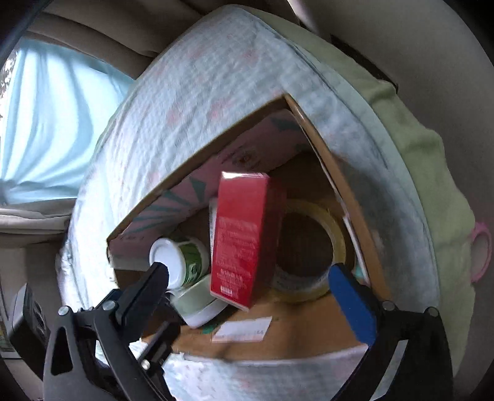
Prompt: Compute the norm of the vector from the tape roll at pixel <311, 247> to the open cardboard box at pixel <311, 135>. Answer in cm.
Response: 12.5 centimetres

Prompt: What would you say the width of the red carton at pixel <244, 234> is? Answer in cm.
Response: 5.2 centimetres

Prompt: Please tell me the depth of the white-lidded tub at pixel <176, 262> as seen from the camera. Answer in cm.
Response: 21.3 centimetres

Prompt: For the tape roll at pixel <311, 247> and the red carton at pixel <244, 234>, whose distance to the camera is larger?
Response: The tape roll

